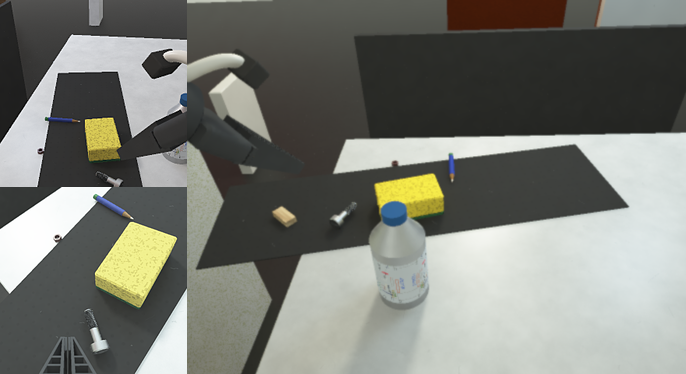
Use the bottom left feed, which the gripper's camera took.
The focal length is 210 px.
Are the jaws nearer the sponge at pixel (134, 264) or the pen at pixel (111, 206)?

sponge

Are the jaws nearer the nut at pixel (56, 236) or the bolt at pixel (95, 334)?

bolt

